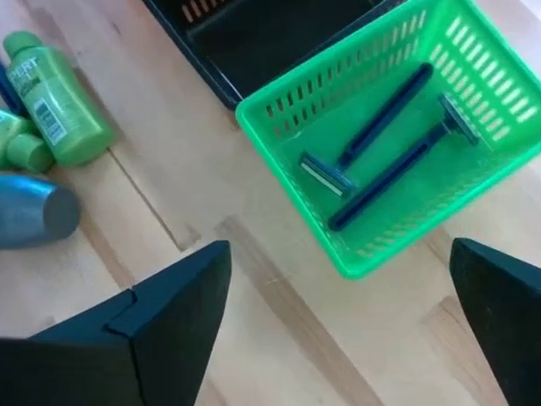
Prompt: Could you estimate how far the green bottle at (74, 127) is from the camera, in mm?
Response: 233

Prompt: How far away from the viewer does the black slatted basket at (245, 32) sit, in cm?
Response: 27.2

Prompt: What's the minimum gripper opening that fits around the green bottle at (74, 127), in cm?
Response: 3.4

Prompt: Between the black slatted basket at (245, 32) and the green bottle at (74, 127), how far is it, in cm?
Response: 13.2

